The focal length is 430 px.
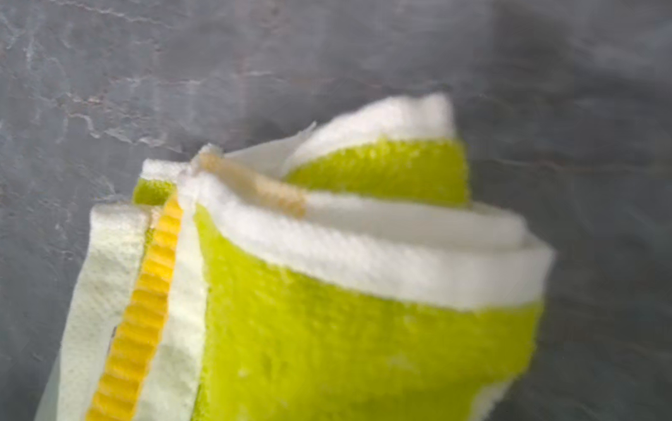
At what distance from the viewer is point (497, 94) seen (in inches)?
4.12

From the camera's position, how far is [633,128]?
9.4 cm

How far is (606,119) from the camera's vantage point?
9.6cm

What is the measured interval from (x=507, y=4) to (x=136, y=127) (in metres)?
0.130

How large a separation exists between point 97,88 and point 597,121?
0.173m

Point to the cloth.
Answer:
[328, 361]

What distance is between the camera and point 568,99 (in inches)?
3.89

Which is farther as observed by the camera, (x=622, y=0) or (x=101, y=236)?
(x=101, y=236)

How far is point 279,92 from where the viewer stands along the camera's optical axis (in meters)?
0.130

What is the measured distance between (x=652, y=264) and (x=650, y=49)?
4.1 cm

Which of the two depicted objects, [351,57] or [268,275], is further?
[351,57]

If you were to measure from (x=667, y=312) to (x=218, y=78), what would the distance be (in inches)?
5.20

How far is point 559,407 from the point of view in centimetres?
9.7

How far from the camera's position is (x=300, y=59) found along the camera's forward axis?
0.128 meters

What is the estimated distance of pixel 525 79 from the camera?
102mm

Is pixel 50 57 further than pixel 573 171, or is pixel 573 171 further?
pixel 50 57

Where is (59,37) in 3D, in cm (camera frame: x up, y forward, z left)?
(7.2, 18.0, 12.4)

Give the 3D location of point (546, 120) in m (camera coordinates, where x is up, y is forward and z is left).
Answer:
(0.019, 0.100, -0.047)
